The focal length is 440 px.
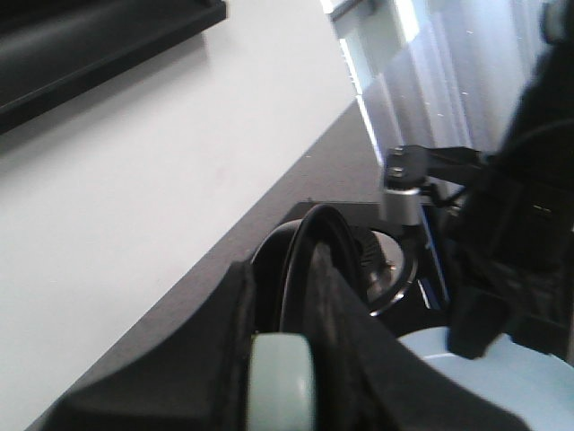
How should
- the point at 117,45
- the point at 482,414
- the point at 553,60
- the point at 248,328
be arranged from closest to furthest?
1. the point at 482,414
2. the point at 248,328
3. the point at 553,60
4. the point at 117,45

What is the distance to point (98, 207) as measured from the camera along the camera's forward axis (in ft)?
1.896

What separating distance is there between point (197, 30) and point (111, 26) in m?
0.126

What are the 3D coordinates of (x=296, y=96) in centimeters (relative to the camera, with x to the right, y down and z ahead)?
(1.8, -20.3, 90.1)

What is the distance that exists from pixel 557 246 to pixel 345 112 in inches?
32.98

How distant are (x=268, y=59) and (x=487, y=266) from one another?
2.183 ft

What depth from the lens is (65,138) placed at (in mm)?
544

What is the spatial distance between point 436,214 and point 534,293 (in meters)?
0.070

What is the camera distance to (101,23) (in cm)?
53.7

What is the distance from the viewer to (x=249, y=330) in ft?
0.313

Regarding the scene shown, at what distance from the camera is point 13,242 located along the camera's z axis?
50.3 cm

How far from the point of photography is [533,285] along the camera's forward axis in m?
0.245

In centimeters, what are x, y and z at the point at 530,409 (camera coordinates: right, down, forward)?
(16.0, 14.1, 29.2)

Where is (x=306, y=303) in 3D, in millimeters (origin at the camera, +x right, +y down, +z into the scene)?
(5, 29, 120)

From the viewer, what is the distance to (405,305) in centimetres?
46.7

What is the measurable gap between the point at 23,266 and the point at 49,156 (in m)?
0.131

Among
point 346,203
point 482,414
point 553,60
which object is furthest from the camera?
point 346,203

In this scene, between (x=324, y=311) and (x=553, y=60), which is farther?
(x=553, y=60)

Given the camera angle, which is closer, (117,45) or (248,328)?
(248,328)

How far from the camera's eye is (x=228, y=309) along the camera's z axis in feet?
0.304

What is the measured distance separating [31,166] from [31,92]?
101 millimetres

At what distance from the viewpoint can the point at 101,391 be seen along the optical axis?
60 mm
